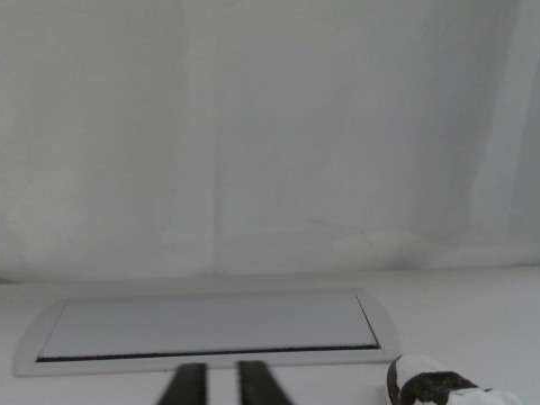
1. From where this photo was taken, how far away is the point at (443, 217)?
57.2 cm.
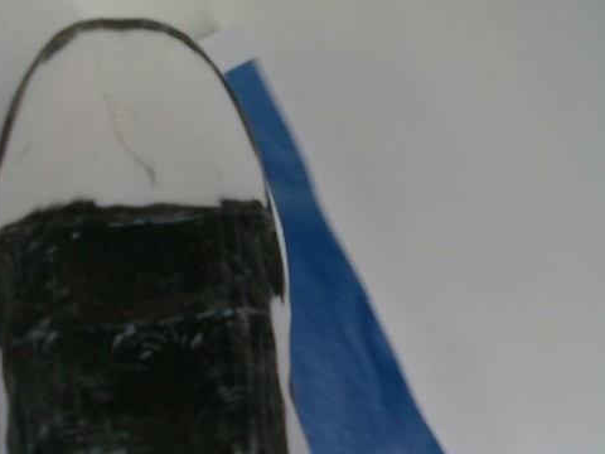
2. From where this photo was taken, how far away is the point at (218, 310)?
8.3 cm.
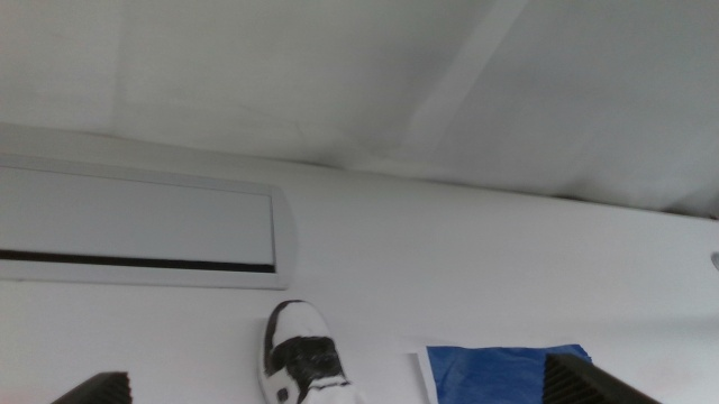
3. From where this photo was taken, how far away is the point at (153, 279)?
40.3 cm.
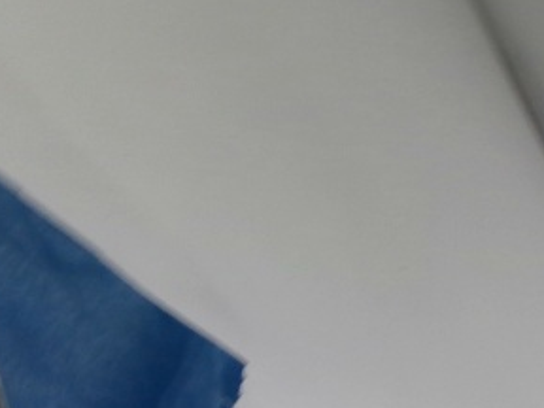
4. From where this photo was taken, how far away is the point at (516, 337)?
32.9 cm.
